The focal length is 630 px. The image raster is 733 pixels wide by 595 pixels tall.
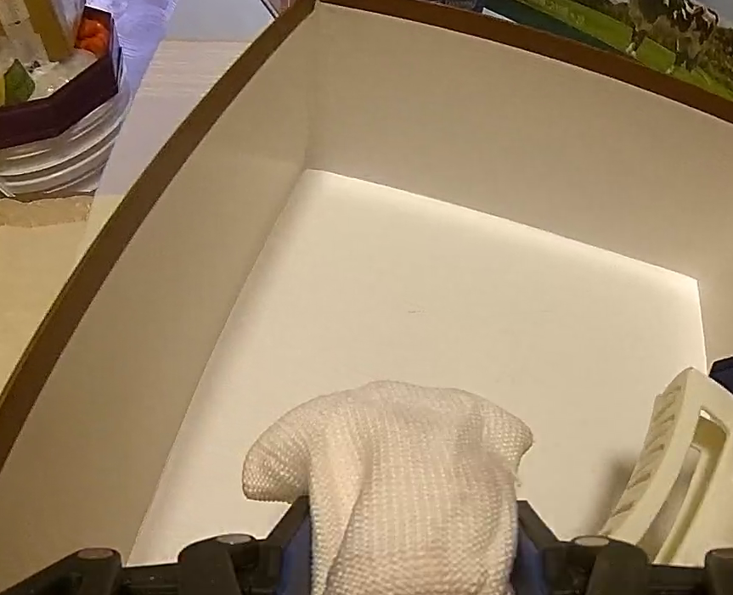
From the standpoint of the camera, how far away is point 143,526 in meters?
0.22

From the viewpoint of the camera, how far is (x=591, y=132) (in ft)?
0.95

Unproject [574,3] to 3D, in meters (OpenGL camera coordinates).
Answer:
(0.166, 0.248, -0.467)

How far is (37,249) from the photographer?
66.4 centimetres

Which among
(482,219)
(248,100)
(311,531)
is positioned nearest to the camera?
(311,531)

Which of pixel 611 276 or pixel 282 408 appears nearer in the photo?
pixel 282 408

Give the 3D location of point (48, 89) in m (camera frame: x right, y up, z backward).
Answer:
(-0.446, 0.298, -0.777)

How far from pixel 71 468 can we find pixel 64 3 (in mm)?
861

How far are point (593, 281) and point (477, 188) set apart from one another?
0.262ft

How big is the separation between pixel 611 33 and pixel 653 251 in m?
0.23

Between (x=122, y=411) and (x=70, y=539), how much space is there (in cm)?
4.5

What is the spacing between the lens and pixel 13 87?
2.429 ft

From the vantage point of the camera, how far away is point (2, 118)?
75.8 centimetres

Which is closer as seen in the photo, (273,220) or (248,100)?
(248,100)

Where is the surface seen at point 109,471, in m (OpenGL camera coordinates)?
(-0.085, -0.055, -0.190)

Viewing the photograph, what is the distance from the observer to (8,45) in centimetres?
72.6

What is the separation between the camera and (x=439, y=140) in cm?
32.0

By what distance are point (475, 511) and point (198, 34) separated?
0.43 meters

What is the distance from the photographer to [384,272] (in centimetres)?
31.6

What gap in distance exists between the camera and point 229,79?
218 mm

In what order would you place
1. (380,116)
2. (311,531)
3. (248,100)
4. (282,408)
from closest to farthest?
(311,531) < (248,100) < (282,408) < (380,116)

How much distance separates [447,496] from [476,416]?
2.8cm

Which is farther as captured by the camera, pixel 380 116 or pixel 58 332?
pixel 380 116
